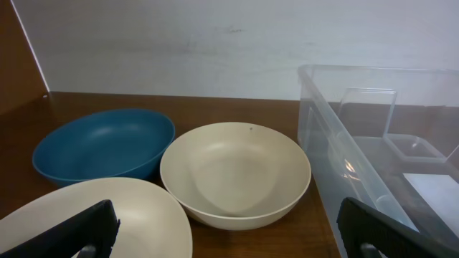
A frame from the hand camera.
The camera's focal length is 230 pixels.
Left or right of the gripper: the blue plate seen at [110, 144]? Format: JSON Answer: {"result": "left"}
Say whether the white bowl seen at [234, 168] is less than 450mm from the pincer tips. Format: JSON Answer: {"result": true}
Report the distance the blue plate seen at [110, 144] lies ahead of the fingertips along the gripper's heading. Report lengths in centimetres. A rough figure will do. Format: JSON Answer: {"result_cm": 30}
